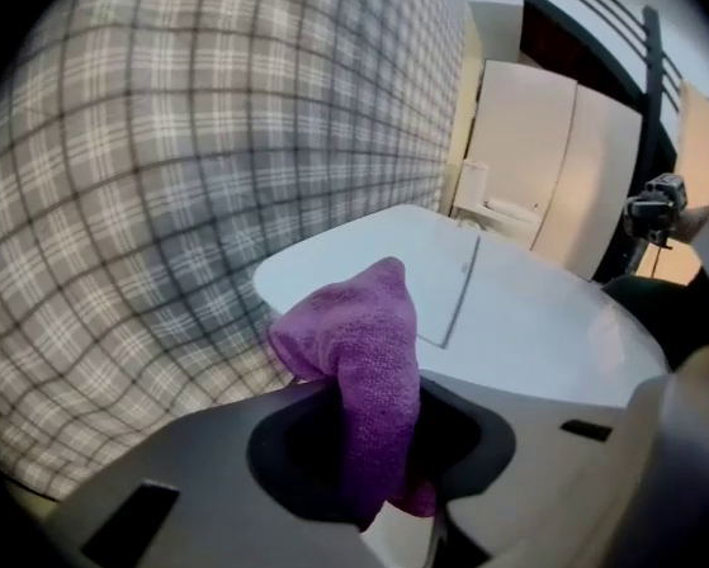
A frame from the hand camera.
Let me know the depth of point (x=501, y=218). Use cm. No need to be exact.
Approximately 105cm.
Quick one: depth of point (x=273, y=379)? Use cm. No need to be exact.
The camera is 47cm from point (x=273, y=379).
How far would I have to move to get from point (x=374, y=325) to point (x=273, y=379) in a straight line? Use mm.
511mm or so.
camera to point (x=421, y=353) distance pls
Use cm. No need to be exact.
Roughly 12cm.
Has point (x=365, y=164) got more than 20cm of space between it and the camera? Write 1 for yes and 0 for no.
1
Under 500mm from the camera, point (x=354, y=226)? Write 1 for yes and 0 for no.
1
